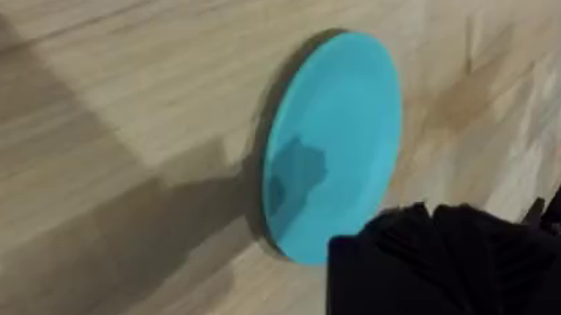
From the camera, how far is the point at [194, 33], in centimeters?

Along the camera's viewing axis, the point at [194, 33] is 16.9 cm out.

Could you check which is nearer to the camera, the point at [32, 235] or the point at [300, 311]?

Of the point at [32, 235] and the point at [300, 311], the camera is closer to the point at [32, 235].

Does the point at [366, 132] lie beyond 50 cm of the camera?

no

Find out if the point at [214, 270] is farther than 10 cm from the camera

yes

